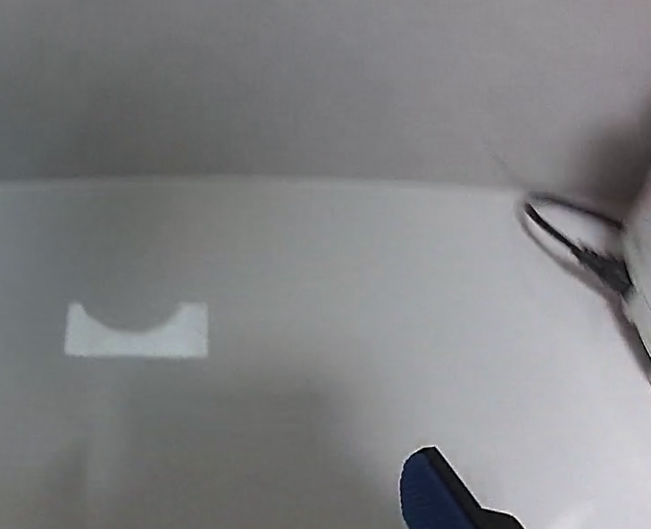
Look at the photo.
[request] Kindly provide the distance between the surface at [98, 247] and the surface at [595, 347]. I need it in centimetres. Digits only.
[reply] 32.3
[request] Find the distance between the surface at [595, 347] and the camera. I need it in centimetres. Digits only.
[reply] 32.7
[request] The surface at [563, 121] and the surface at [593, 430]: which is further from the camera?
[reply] surface at [563, 121]
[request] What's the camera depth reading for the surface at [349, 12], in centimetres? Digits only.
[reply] 30.8
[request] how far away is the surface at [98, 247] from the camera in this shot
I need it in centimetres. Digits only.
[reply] 31.6
